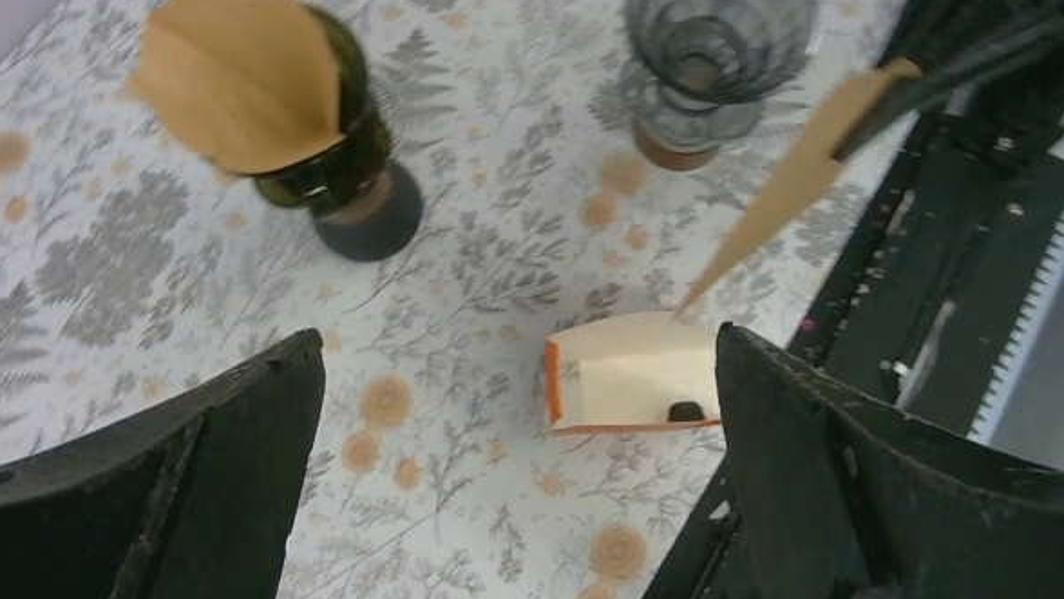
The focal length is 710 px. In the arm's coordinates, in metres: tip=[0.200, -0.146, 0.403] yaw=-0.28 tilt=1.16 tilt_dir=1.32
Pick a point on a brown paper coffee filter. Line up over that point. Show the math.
Brown paper coffee filter: at (807, 171)
Spot straight below the gripper: (556, 424)
Error right in the picture ≈ 0.100 m
Error up in the picture ≈ 0.082 m
Picture right, in the arm's axes = (cos(yaw), sin(yaw)) = (cos(-0.28), sin(-0.28)) = (0.961, -0.276)
Picture up, in the arm's axes = (-sin(yaw), cos(yaw)) = (0.276, 0.961)
Move = error right · picture right + error up · picture up = 0.100 · (0.961, -0.276) + 0.082 · (0.276, 0.961) = (0.119, 0.051) m
Target = tip + move = (0.200, -0.146) + (0.119, 0.051) = (0.319, -0.095) m
Length of the move = √(0.119² + 0.051²) = 0.129 m
Lined up before the move (within 0.02 m)? 0.129 ≥ 0.02, so no
